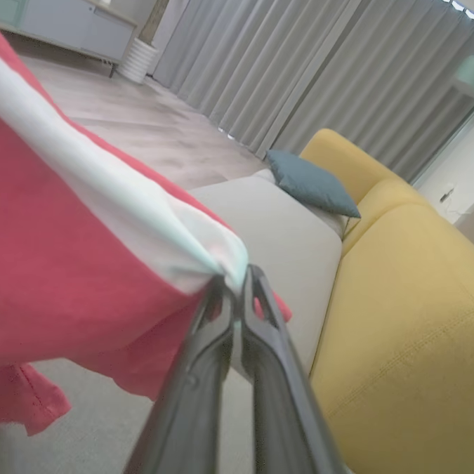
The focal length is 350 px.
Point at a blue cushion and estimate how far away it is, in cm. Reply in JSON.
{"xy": [310, 183], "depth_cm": 174.7}
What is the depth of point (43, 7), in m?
2.12
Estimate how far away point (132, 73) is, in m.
3.30
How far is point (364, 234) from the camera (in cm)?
155.0
